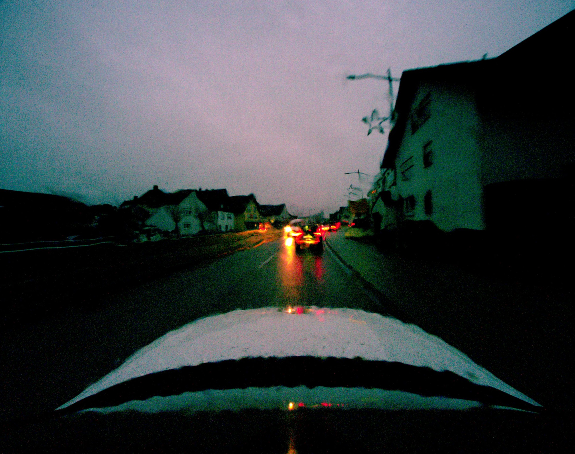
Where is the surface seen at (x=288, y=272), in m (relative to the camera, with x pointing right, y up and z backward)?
(-0.12, -1.57, -7.29)

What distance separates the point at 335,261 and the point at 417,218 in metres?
9.18

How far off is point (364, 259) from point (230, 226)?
186 feet

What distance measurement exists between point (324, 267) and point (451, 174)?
831 centimetres

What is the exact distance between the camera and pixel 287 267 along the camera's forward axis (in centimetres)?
814

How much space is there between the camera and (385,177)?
1496 inches

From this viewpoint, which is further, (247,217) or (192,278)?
(247,217)

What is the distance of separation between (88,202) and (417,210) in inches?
924

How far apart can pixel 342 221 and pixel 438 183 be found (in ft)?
37.4

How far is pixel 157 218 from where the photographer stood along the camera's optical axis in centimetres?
4047

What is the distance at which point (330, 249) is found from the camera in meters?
13.3

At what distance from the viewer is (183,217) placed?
40862 millimetres

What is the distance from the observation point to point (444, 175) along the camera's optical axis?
11.3m

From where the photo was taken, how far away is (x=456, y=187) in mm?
10333

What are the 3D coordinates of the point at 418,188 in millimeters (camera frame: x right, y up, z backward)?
(8530, 2452, -14400)

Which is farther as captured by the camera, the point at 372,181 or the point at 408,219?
the point at 372,181

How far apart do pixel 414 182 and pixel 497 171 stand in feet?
21.5

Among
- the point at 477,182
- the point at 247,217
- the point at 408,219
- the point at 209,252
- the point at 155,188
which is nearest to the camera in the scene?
the point at 477,182

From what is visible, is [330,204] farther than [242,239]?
Yes

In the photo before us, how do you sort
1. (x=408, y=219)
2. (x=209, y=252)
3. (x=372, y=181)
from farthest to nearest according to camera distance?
(x=372, y=181) → (x=408, y=219) → (x=209, y=252)

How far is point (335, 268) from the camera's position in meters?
7.81

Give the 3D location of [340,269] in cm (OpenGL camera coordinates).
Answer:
(169, -151, -746)

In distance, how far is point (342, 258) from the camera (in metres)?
9.65
